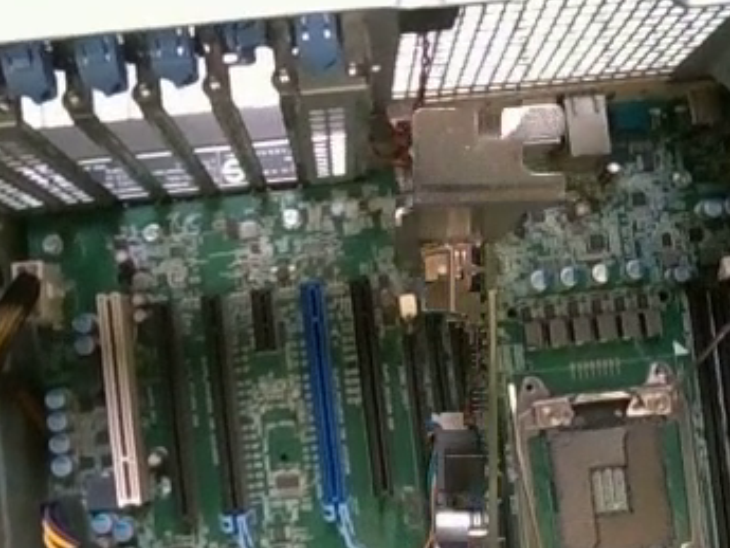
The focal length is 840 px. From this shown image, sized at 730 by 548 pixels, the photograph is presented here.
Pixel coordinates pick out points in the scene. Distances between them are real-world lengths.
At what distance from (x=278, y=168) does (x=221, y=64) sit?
8.5 centimetres

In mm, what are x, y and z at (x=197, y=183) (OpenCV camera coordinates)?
(-66, -35, 337)

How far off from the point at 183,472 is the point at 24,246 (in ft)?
0.389

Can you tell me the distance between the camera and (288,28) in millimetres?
247

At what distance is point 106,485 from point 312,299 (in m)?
0.112

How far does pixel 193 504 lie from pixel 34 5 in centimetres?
20.0

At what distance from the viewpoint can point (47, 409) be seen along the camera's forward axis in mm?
339

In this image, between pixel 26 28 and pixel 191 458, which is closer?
pixel 26 28

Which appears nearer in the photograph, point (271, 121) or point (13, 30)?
point (13, 30)

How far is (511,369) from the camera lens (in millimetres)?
350

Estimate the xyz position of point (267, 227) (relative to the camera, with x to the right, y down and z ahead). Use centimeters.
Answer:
(-4.1, -1.9, 35.7)

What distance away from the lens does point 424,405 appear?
34.4 centimetres

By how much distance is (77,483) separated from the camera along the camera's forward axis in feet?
1.104

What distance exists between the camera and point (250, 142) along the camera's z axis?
29.7cm

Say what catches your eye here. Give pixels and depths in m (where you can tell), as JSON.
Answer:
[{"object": "gpu", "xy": [447, 536]}, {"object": "CPU socket", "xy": [610, 491], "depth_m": 0.342}]

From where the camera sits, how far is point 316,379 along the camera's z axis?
1.116ft

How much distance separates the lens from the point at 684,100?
356mm

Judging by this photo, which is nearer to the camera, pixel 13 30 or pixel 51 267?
pixel 13 30
